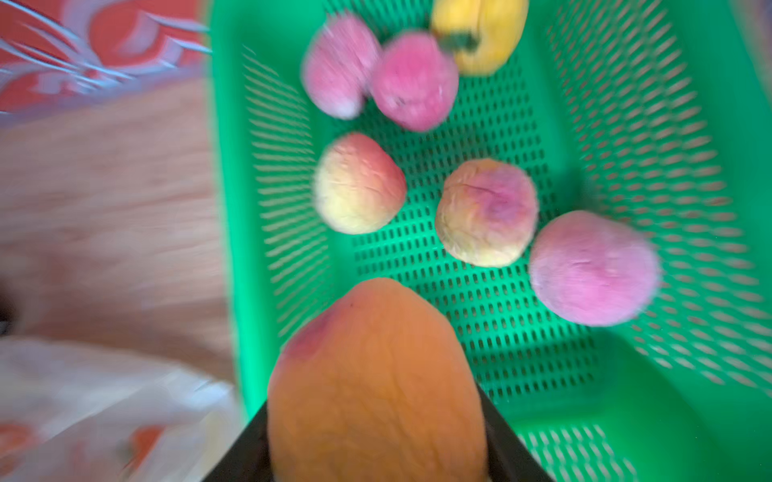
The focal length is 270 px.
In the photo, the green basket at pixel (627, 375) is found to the right of the gripper.
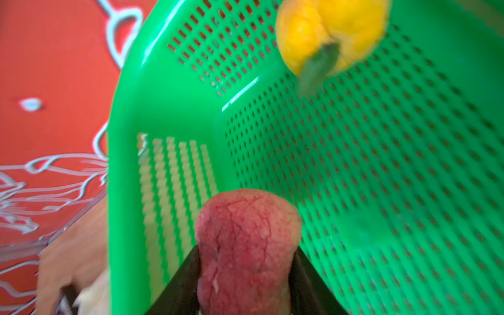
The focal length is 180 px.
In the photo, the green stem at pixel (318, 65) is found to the right of the gripper.
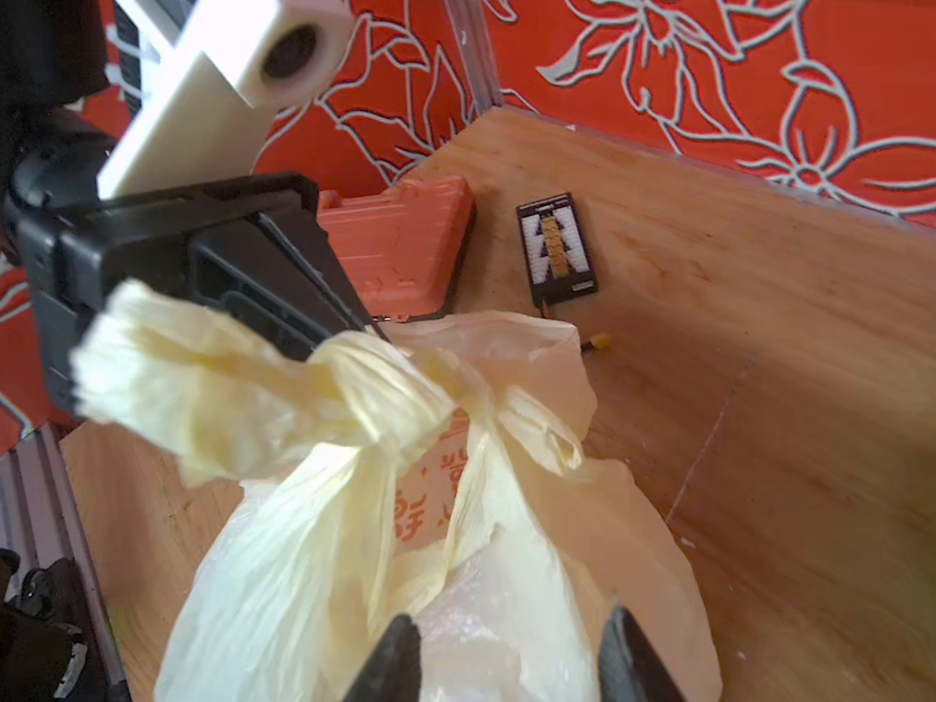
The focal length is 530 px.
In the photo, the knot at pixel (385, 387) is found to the left of the gripper.
